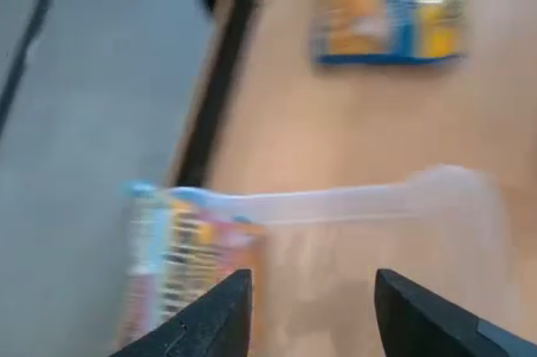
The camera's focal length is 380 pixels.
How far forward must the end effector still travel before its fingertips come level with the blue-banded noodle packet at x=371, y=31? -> Still 223 mm.
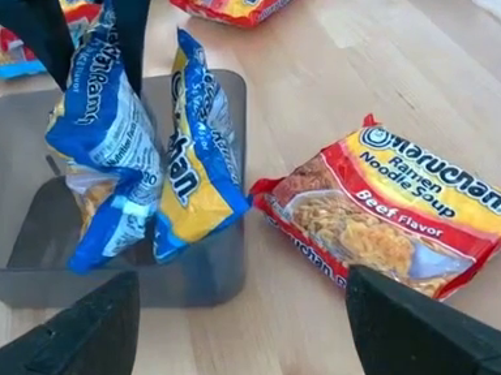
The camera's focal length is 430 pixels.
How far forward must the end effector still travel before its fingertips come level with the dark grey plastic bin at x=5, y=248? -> Still 198 mm.
